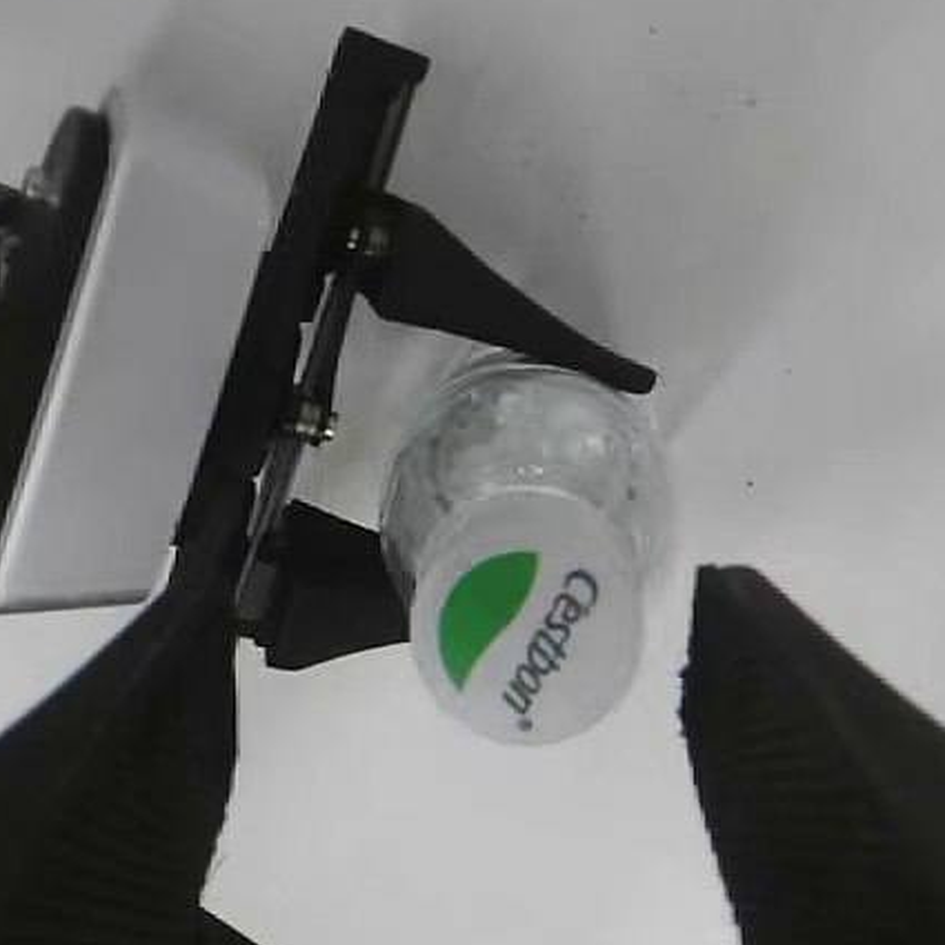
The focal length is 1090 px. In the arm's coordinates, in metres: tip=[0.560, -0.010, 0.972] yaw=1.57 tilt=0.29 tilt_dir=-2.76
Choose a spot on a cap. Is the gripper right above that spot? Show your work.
Cap: at (530, 623)
Spot straight below the gripper: (479, 601)
Error right in the image ≈ 0.007 m
Error up in the image ≈ -0.002 m
Image right, in the arm's axes = (cos(yaw), sin(yaw)) = (cos(1.57), sin(1.57)) = (0.001, 1.000)
Image up, in the arm's axes = (-sin(yaw), cos(yaw)) = (-1.000, 0.001)
Move = error right × image right + error up × image up = 0.007 × (0.001, 1.000) + (-0.002) × (-1.000, 0.001) = (0.002, 0.007) m
Goal = tip + move = (0.560, -0.010) + (0.002, 0.007) = (0.562, -0.003) m
Distance to move = √(0.002² + 0.007²) = 0.007 m
Lined up (within 0.02 m)? 0.007 < 0.02, so yes
